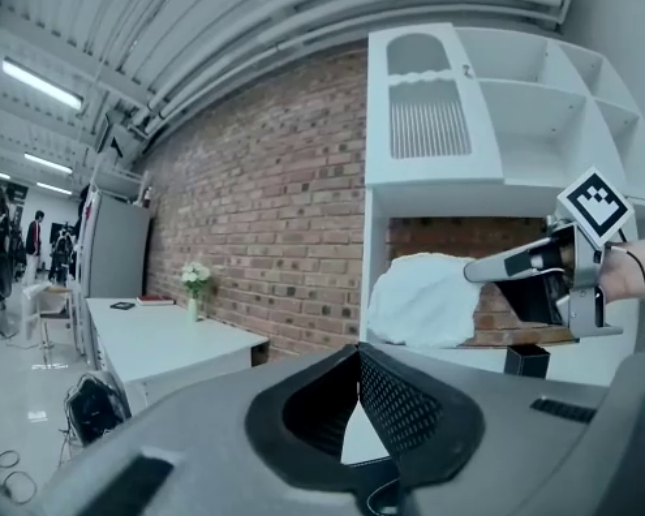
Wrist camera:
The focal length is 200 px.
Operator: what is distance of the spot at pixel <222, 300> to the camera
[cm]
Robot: 102.5cm.
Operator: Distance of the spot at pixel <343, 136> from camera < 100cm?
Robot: Yes.
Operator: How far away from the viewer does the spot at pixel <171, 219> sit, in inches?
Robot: 55.4in.
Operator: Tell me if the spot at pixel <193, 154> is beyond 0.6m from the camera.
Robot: Yes.
